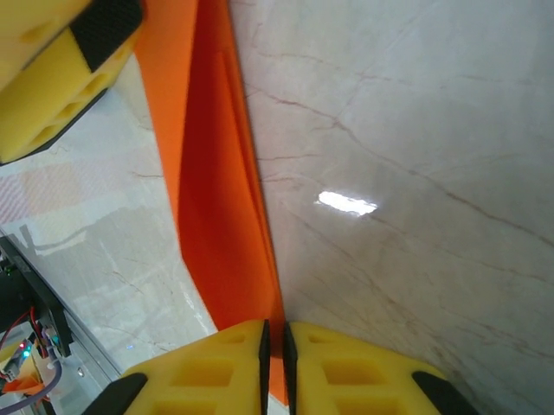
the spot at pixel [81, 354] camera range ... 0.328 metres
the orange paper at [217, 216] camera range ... 0.094 metres
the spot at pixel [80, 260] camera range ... 0.218 metres
